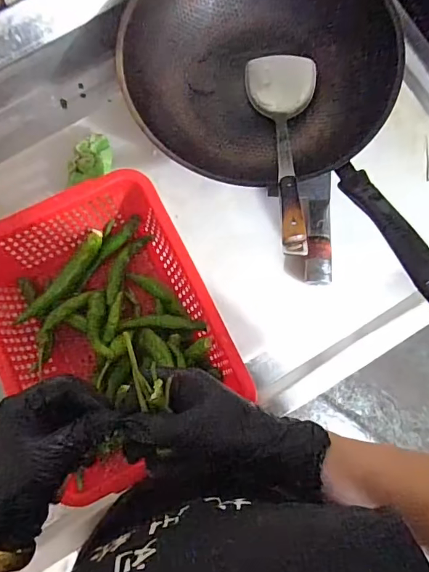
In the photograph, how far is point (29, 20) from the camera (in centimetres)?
54.0

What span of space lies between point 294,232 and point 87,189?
23.5 centimetres

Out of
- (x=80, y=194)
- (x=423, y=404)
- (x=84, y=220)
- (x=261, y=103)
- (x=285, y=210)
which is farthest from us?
(x=423, y=404)

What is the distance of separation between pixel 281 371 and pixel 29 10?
0.549 metres

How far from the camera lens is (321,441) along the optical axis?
1.091 feet

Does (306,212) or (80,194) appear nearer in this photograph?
(80,194)

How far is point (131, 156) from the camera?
0.612 metres

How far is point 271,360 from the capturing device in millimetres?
582

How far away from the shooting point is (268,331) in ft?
1.955

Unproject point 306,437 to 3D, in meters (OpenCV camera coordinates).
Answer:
(0.070, 0.115, 0.334)

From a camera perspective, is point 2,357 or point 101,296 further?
point 101,296

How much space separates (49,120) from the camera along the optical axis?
0.650 metres

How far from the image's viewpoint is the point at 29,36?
1.794 feet

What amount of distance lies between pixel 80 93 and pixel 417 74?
0.483m

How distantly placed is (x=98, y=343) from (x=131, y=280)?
0.099m

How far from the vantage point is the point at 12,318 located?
0.510 metres

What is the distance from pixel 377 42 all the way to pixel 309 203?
0.202 meters

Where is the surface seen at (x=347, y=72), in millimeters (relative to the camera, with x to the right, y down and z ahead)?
(169, -272, 560)

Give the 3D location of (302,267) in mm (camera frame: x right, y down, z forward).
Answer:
(111, -24, 554)

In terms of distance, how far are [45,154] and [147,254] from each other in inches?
7.91

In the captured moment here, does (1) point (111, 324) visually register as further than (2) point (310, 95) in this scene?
No

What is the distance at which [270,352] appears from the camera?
58.8cm

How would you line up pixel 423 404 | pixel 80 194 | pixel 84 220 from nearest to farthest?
1. pixel 80 194
2. pixel 84 220
3. pixel 423 404
